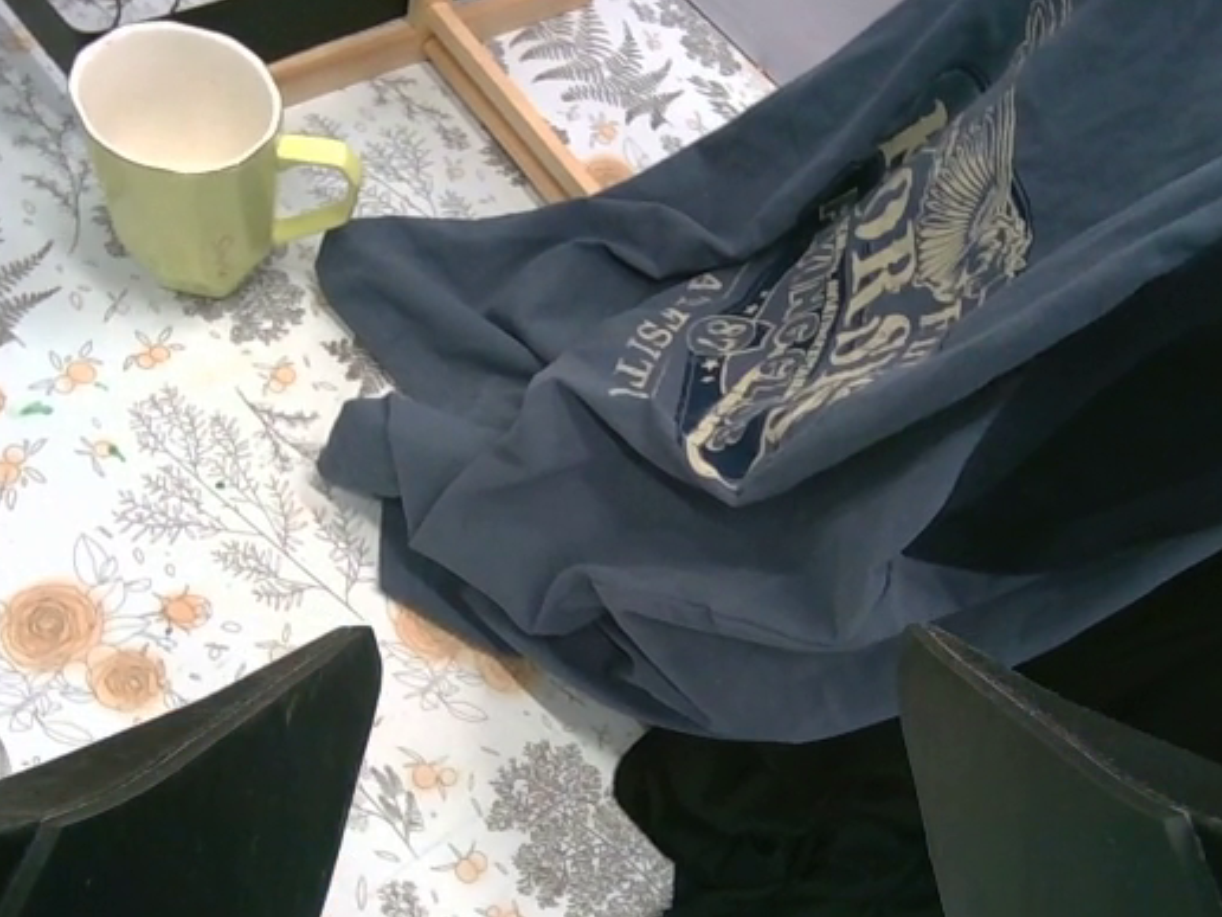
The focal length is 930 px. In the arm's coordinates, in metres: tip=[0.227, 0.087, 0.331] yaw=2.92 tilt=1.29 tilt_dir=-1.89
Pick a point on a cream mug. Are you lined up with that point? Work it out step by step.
Cream mug: at (176, 103)
Spot straight below the gripper: (423, 830)
Offset right in the picture ≈ -0.149 m
Offset up in the picture ≈ 0.299 m
Picture right, in the arm's axes = (cos(yaw), sin(yaw)) = (cos(2.92), sin(2.92)) = (-0.976, 0.220)
Picture up, in the arm's axes = (-sin(yaw), cos(yaw)) = (-0.220, -0.976)
Move = offset right · picture right + offset up · picture up = -0.149 · (-0.976, 0.220) + 0.299 · (-0.220, -0.976) = (0.080, -0.325) m
Goal = tip + move = (0.227, 0.087) + (0.080, -0.325) = (0.307, -0.238) m
Length of the move = √(0.080² + (-0.325)²) = 0.335 m
Lined up (within 0.02 m)? 0.335 ≥ 0.02, so no
